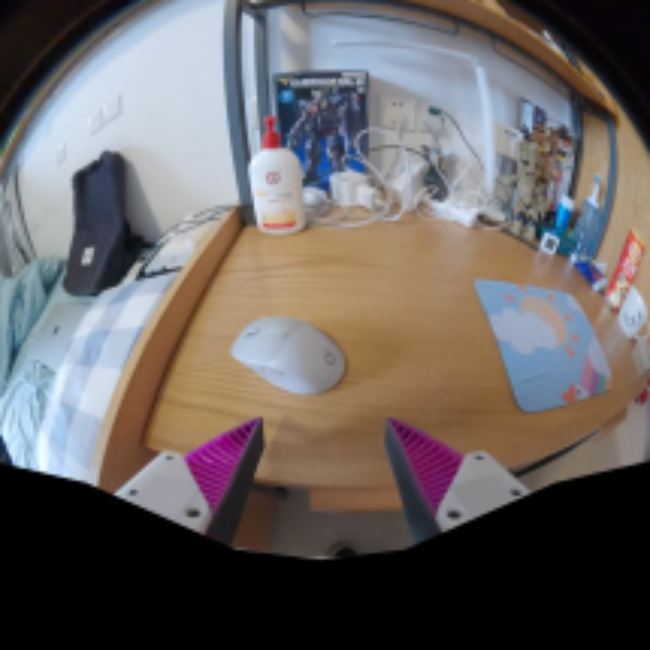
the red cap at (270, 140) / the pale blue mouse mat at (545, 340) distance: 48 centimetres
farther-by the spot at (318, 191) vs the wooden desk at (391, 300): 20 centimetres
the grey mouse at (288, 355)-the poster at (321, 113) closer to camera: the grey mouse
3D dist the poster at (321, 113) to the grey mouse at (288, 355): 48 centimetres
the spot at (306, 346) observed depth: 23 centimetres
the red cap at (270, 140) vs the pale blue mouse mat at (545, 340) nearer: the pale blue mouse mat
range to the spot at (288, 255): 39 centimetres
